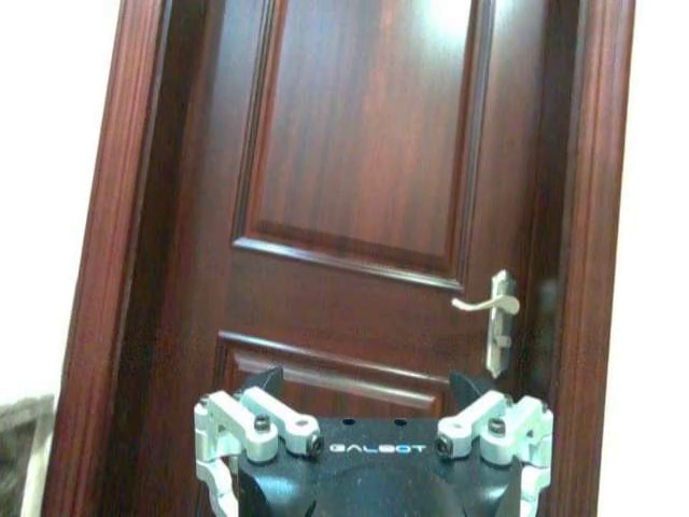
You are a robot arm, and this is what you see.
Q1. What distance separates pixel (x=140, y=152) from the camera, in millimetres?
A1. About 557 millimetres

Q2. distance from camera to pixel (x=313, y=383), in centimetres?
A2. About 63.9 centimetres

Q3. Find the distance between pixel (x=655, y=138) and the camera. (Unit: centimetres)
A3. About 56.1 centimetres

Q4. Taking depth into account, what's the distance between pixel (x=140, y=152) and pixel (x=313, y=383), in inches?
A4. About 16.3 inches

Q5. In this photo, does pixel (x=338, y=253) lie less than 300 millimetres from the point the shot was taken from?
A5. No

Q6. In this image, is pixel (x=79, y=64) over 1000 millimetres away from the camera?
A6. No

